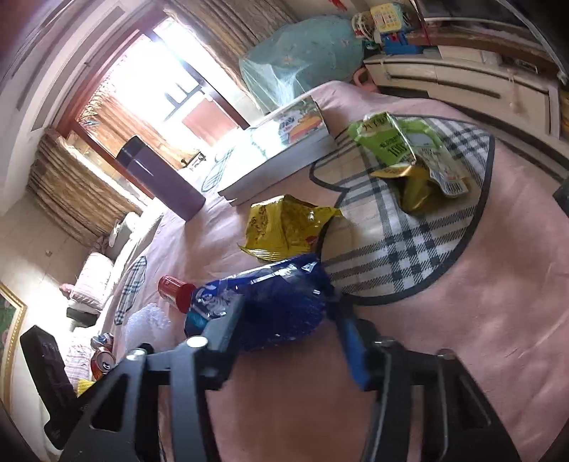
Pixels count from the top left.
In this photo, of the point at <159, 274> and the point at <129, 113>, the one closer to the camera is the point at <159, 274>.
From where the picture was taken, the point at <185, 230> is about 36.7 cm away.
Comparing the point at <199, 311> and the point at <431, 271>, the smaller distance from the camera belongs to the point at <431, 271>.
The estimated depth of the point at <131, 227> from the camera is 184.2 cm.
